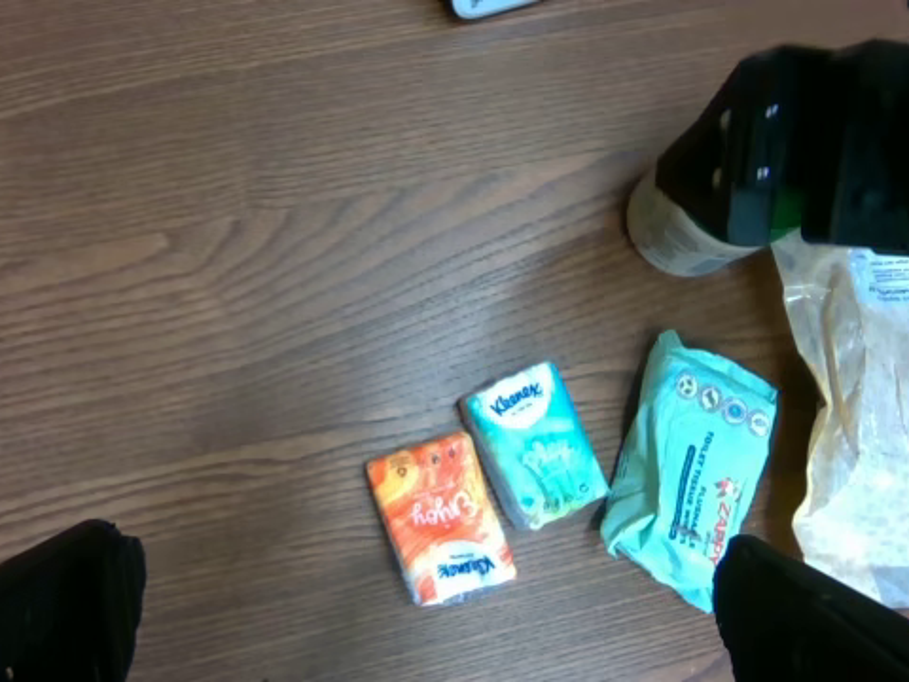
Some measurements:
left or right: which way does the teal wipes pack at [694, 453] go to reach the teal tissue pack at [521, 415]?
Left.

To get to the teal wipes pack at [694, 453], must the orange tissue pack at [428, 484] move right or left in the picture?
Right.

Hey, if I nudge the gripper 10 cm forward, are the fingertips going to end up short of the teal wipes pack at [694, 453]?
Yes.

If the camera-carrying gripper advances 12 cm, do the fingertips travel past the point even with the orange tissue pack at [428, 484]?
No.

